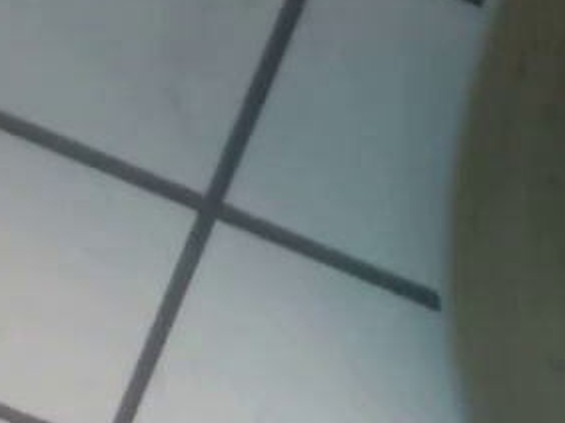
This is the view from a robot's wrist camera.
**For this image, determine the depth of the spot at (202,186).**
approximately 6.8 inches

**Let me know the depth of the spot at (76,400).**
approximately 7.1 inches

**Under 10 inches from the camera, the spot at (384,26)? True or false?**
true

